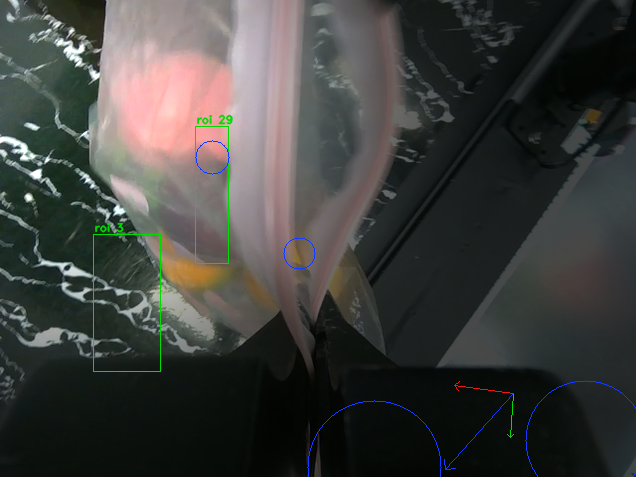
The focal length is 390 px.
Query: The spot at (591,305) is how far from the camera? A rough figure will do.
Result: 48 cm
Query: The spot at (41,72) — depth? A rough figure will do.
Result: 32 cm
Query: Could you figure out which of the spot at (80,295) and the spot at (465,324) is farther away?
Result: The spot at (465,324)
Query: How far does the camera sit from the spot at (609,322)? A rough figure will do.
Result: 49 cm
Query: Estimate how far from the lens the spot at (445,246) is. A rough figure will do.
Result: 42 cm
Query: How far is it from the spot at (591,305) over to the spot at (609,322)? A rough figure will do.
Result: 4 cm
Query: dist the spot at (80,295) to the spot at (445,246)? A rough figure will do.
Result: 36 cm
